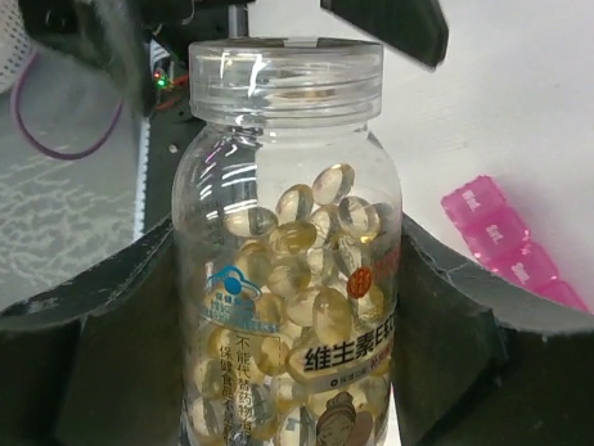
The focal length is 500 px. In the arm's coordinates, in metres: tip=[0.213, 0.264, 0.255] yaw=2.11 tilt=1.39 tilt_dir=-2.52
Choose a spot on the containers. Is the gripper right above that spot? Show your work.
Containers: pixel (514, 246)
Where the gripper would land: (441, 325)
Offset right in the picture: about 0.058 m
Offset up in the picture: about 0.042 m
Picture right, in the arm's axes = (cos(yaw), sin(yaw)) = (cos(2.11), sin(2.11)) = (-0.513, 0.858)
Picture up, in the arm's axes = (-sin(yaw), cos(yaw)) = (-0.858, -0.513)
Move = offset right * picture right + offset up * picture up = 0.058 * (-0.513, 0.858) + 0.042 * (-0.858, -0.513) = (-0.066, 0.028) m
Target = tip + move = (0.213, 0.264) + (-0.066, 0.028) = (0.147, 0.292) m
Distance to move = sqrt((-0.066)^2 + 0.028^2) = 0.072 m
Lined up (within 0.02 m)? 0.072 >= 0.02, so no
